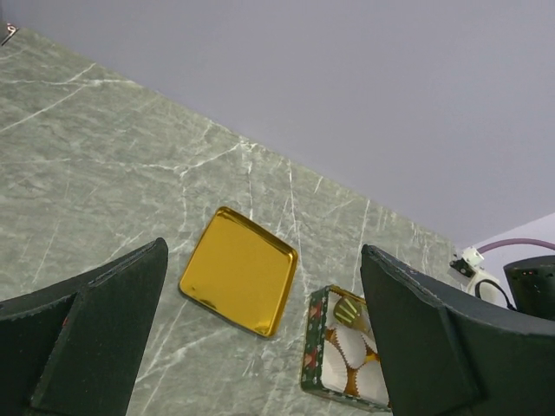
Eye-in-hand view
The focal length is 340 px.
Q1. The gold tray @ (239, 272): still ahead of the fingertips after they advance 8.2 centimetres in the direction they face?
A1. Yes.

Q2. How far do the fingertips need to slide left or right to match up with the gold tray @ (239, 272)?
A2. Seen from the wrist camera, the gold tray @ (239, 272) is offset from the fingertips by 5.8 centimetres to the left.

